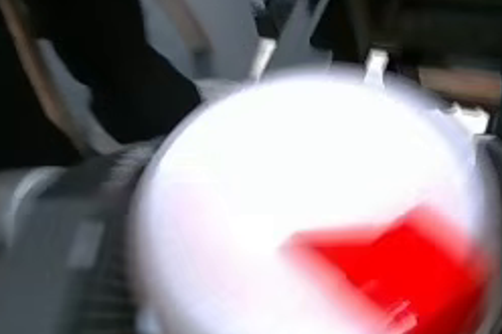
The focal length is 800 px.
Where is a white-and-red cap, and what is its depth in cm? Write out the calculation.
Position in the image: (318, 268)
Edges: (132, 252), (496, 252)
Size in the image = 496 - 132 = 364 px
Physical size ≈ 3.7 cm
Distance = focal length · physical size / size in the image = 800 · 3.7 / 364 = 8.1 cm
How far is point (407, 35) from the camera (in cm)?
15.6
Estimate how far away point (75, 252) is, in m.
0.072
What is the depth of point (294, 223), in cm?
8.3
